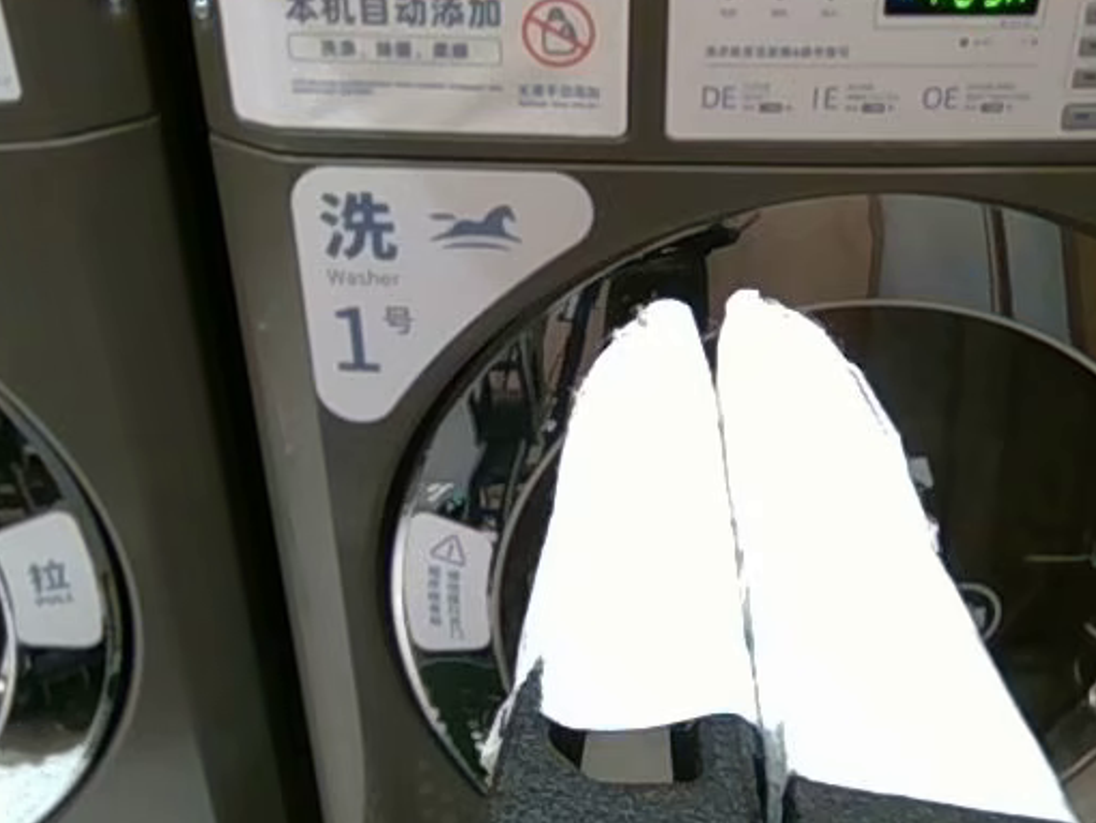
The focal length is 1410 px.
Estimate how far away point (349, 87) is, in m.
0.656
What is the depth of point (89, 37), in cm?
67.4
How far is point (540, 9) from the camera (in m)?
0.630
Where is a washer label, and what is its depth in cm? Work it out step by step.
Location: (413, 18)
Opposite edges: (221, 14), (629, 27)
Apparent size = √((629 − 221)² + (27 − 14)²) = 408 px
Actual size ≈ 18.8 cm
Depth = focal length × actual size / apparent size = 1410 × 18.8 / 408 = 65.0 cm
